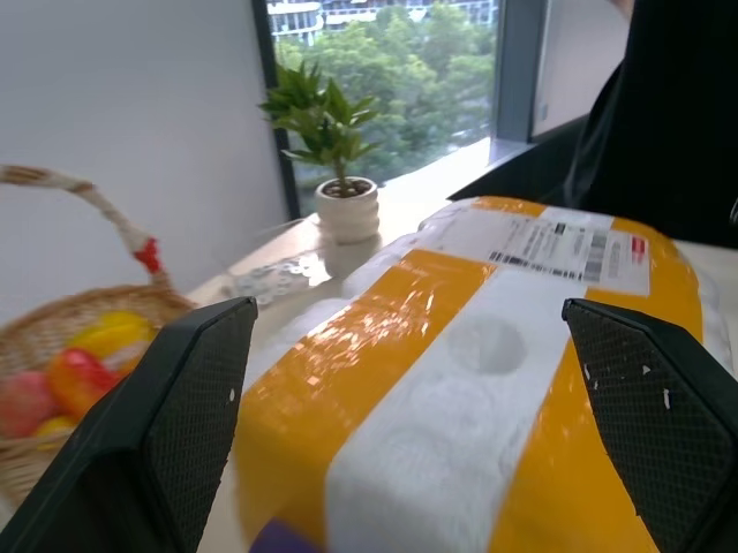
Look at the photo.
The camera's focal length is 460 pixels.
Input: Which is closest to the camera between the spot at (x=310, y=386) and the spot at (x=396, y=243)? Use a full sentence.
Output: Out of the spot at (x=310, y=386) and the spot at (x=396, y=243), closest to the camera is the spot at (x=310, y=386).
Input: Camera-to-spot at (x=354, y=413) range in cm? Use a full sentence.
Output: The camera is separated from the spot at (x=354, y=413) by 16.5 cm.
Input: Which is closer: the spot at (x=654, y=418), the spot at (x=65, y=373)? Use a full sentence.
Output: Comparing the spot at (x=654, y=418) and the spot at (x=65, y=373), the smaller distance from the camera belongs to the spot at (x=654, y=418).
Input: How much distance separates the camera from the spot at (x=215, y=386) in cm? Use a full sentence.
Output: In this image, the depth of the spot at (x=215, y=386) is roughly 7.7 cm.
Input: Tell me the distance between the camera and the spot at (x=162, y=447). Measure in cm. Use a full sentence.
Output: The estimated depth of the spot at (x=162, y=447) from the camera is 6.2 cm.
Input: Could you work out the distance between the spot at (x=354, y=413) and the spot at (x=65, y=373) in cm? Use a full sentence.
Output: A straight line from the spot at (x=354, y=413) to the spot at (x=65, y=373) would be 34.6 cm long.
